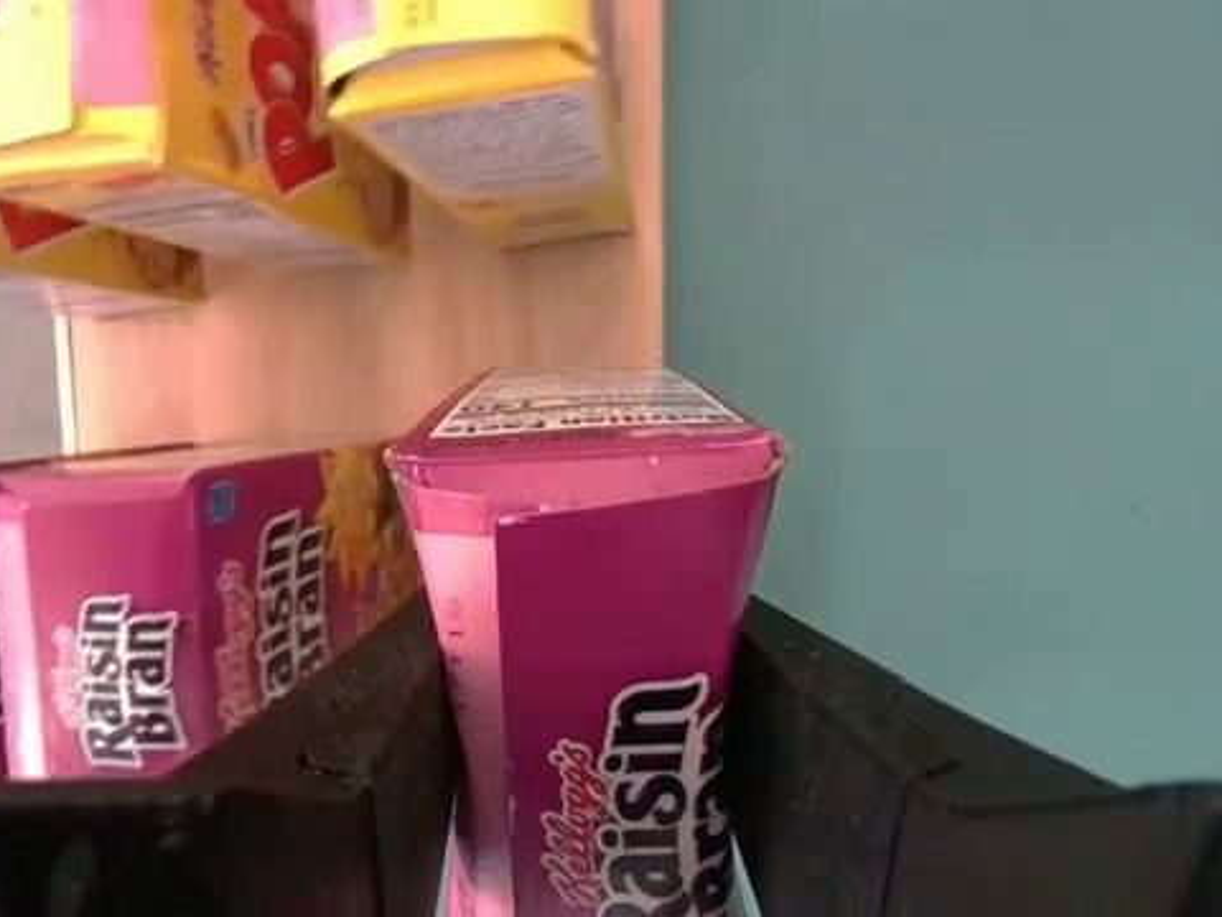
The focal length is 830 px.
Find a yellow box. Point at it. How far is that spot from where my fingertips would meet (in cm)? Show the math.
Where the fingertips would meet: at (582, 610), depth ≈ 11.0 cm
Yellow box: at (474, 80), depth ≈ 11.8 cm
Forward = object depth - fingertip depth = 11.8 - 11.0 = 0.8 cm
Right of the fingertips ≈ -1.5 cm
Down from the fingertips ≈ -7.5 cm
Distance = √(forward² + right² + down²) = √(0.8² + (-1.5)² + (-7.5)²) = 7.7 cm
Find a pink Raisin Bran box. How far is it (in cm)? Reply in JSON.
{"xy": [586, 480], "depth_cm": 7.6}
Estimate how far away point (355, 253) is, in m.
0.223
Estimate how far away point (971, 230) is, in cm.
25.3
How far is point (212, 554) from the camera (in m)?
0.143
